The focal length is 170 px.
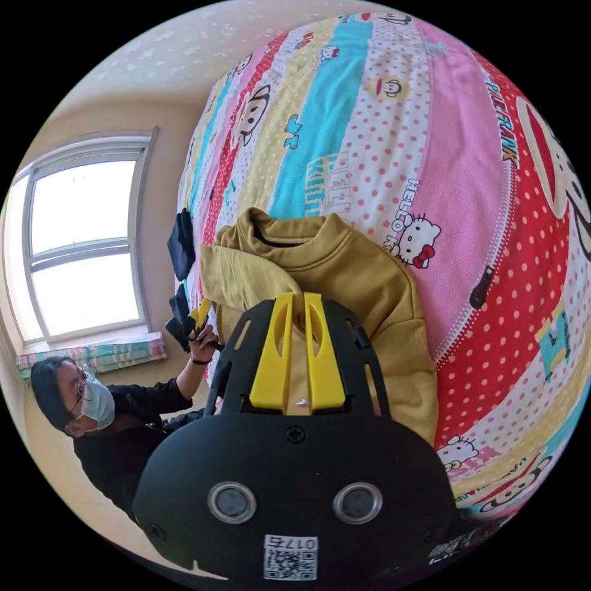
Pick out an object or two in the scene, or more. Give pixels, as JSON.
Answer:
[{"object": "yellow jacket", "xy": [345, 277]}, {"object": "cartoon-print polka-dot bedspread", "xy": [468, 184]}]

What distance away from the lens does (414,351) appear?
0.131 m

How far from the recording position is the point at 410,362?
13.4 cm

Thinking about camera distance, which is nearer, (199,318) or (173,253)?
(199,318)

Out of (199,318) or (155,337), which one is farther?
(155,337)

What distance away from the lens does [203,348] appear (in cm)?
43.3

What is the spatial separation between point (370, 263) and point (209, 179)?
0.567 m

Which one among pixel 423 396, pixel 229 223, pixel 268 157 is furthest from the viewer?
pixel 229 223

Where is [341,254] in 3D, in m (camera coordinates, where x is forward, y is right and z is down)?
(0.167, 0.048, -0.046)

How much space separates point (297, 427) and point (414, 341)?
0.138 meters

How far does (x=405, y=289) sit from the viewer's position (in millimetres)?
142

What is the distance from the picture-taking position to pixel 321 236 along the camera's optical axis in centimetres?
17.8

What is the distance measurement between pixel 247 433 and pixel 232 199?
41.5cm

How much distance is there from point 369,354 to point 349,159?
0.212m

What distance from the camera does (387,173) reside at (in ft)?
0.449

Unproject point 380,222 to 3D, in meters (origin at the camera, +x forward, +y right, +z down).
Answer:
(0.154, 0.089, -0.080)

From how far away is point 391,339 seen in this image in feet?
0.484

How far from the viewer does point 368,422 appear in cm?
4.5
